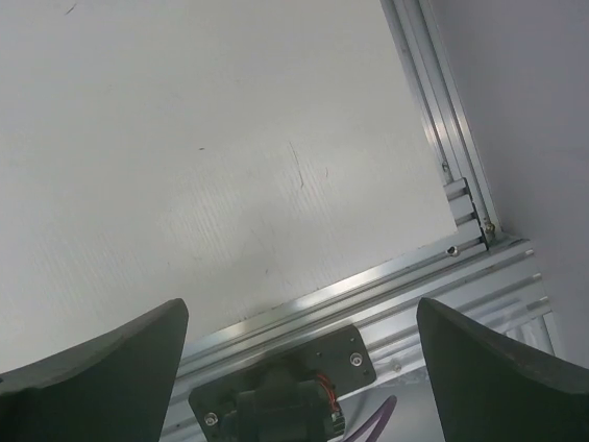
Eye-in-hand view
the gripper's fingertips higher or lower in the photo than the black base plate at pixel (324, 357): Higher.
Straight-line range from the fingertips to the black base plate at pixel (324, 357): 31.6 cm.
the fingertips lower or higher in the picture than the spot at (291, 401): Higher.
